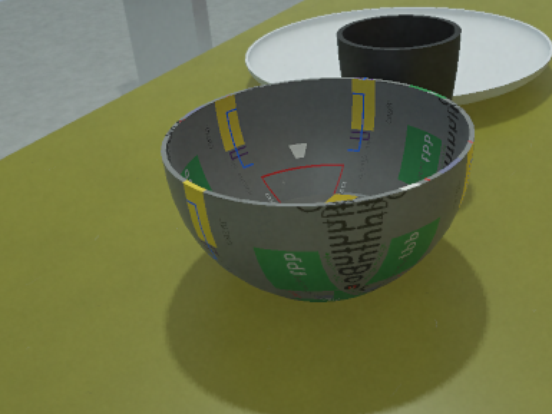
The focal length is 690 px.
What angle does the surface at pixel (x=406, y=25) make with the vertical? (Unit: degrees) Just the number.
2

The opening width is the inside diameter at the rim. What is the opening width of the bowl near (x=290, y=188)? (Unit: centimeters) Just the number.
11.9

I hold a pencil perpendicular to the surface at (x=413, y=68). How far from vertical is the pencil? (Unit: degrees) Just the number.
87

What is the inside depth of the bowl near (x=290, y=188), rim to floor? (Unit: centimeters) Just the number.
5.2

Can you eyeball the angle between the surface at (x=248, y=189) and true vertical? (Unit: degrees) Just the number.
34

